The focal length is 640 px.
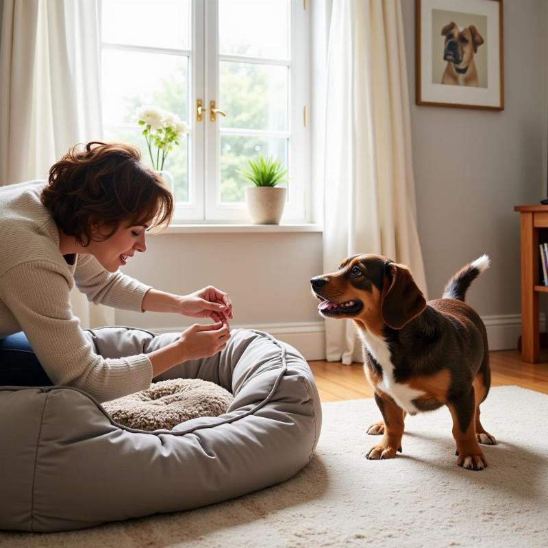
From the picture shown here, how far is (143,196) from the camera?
1.54m

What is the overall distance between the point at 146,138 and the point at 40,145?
594 millimetres

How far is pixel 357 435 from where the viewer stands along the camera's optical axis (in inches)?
85.0

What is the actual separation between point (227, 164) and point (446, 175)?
4.44ft

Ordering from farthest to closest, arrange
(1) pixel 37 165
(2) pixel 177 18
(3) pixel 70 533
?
(2) pixel 177 18, (1) pixel 37 165, (3) pixel 70 533

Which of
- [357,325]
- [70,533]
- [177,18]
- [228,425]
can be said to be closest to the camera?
[70,533]

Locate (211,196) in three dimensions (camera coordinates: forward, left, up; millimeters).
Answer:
(3590, 351, 435)

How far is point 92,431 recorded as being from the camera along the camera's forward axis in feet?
4.78

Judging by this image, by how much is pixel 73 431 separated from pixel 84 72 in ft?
6.89

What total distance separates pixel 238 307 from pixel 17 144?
4.54ft

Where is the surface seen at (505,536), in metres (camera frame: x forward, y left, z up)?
(1.40, -0.51, -0.57)

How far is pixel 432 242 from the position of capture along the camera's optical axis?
390 centimetres

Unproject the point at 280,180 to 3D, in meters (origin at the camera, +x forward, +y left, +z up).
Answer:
(3.61, -0.04, 0.53)

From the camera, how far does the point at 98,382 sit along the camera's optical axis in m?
1.52

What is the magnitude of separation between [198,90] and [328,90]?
0.72 meters

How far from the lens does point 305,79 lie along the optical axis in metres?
3.76

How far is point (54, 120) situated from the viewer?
2.97 meters

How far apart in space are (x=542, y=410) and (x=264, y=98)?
2.25 meters

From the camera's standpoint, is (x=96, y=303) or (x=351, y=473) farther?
(x=96, y=303)

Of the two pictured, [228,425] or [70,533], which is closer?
[70,533]

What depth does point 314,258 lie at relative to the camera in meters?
3.64

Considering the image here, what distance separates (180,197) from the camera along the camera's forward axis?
11.7 ft

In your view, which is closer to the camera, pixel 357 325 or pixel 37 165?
pixel 357 325
